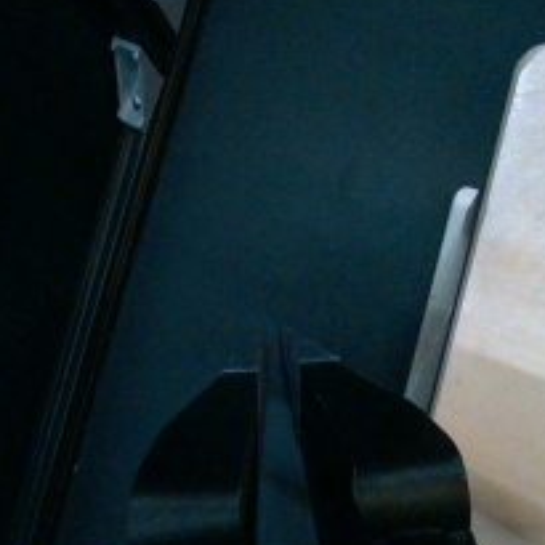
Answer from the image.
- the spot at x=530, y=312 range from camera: 104 millimeters
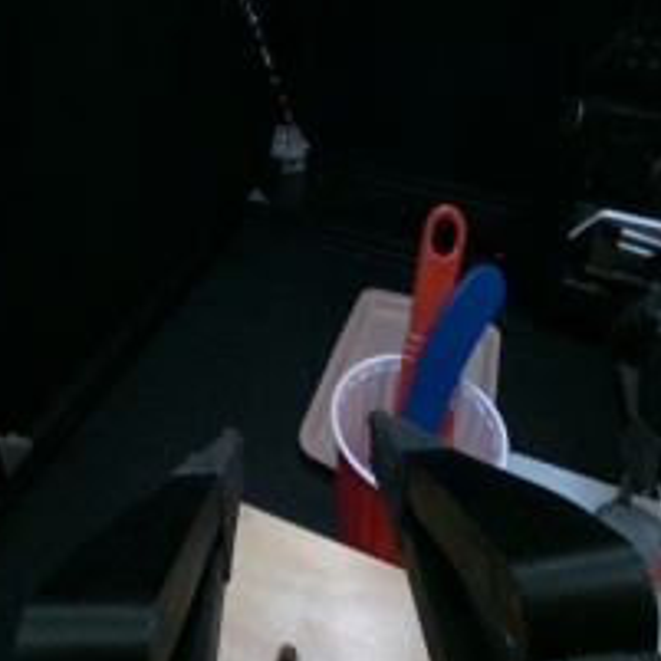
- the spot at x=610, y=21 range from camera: 644 millimeters
